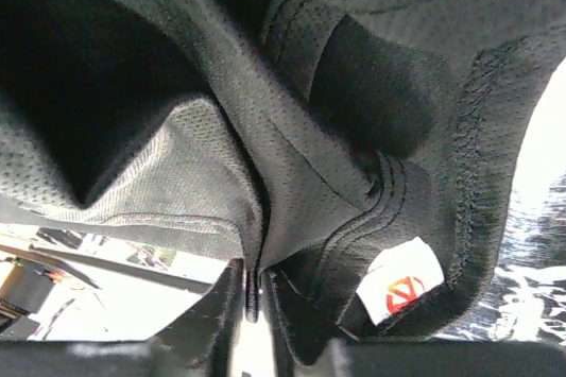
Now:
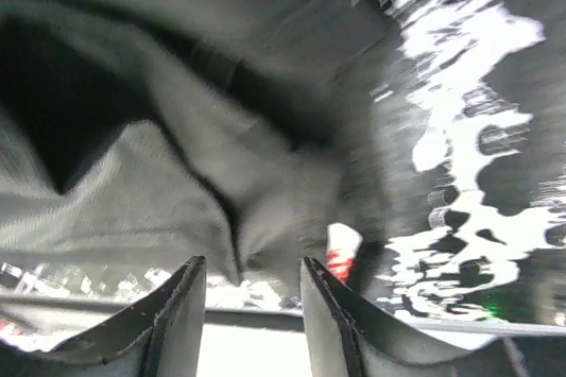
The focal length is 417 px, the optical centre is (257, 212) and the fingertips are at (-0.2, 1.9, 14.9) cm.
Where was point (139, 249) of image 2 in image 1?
[195, 234]
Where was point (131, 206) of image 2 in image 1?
[184, 191]
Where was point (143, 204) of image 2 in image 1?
[198, 190]
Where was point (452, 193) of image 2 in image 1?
out of view
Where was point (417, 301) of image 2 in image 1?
[523, 335]
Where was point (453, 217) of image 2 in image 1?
out of view
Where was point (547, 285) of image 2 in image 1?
out of view
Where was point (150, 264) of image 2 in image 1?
[205, 252]
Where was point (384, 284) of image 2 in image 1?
[487, 311]
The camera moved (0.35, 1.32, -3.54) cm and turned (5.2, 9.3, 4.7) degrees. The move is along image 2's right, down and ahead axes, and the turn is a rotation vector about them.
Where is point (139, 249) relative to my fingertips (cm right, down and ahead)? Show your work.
Same point in image 1: (195, 234)
Lens distortion: small
With the camera's turn undone = (195, 234) rotated by (-5.2, -9.3, -4.7) degrees = (126, 282)
Parallax in y = 282 - 249 = 33 px
Pixels from centre = 282 - 212 = 70 px
Depth = (focal length * move down - pixels from centre * move ahead) / parallax = (417 * 1.32 - 70 * (-3.54)) / 33 = (550.44 - (-247.8)) / 33 = 798.24 / 33 = 24.2 cm
Right of the camera = (x - centre x) * depth / focal length = (139 - 257) * 24.2 / 417 = -6.8 cm
Down from the camera = (y - centre y) * depth / focal length = (249 - 212) * 24.2 / 417 = 2.1 cm
From the fingertips = (right, down, depth) - fingertips = (-6.8, 2.1, 24.2) - (-0.2, 1.9, 14.9) = (-6.6, 0.2, 9.3) cm
Is that point where the fingertips would close? no
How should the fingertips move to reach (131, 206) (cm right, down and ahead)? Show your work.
Same point in image 1: (184, 191)
Lens distortion: small
With the camera's turn undone = (184, 191) rotated by (-5.2, -9.3, -4.7) degrees = (112, 238)
Parallax in y = 238 - 206 = 32 px
Pixels from centre = 238 - 212 = 26 px
Depth = (focal length * move down - pixels from centre * move ahead) / parallax = (417 * 1.32 - 26 * (-3.54)) / 32 = (550.44 - (-92.04)) / 32 = 642.48 / 32 = 20.1 cm
Right of the camera = (x - centre x) * depth / focal length = (131 - 257) * 20.1 / 417 = -6.1 cm
Down from the camera = (y - centre y) * depth / focal length = (206 - 212) * 20.1 / 417 = -0.3 cm
From the fingertips = (right, down, depth) - fingertips = (-6.1, -0.3, 20.1) - (-0.2, 1.9, 14.9) = (-5.9, -2.2, 5.2) cm
Is that point where the fingertips would close? no
